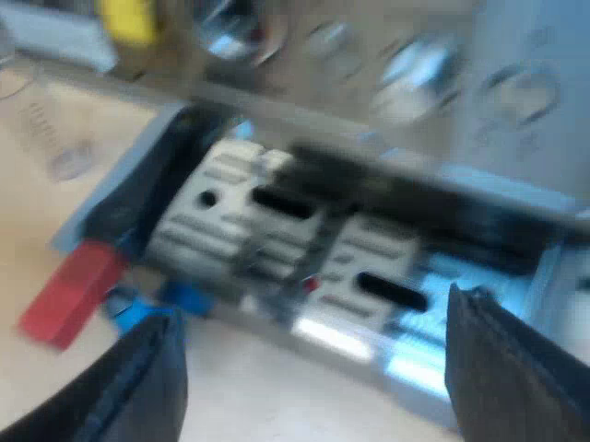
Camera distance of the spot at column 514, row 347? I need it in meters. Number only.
0.09
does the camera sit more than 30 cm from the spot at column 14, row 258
Yes.
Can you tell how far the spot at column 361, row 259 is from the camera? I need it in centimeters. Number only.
40
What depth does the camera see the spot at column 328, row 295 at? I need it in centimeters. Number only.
39
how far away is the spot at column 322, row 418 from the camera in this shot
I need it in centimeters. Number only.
40
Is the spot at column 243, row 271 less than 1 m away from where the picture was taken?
Yes.
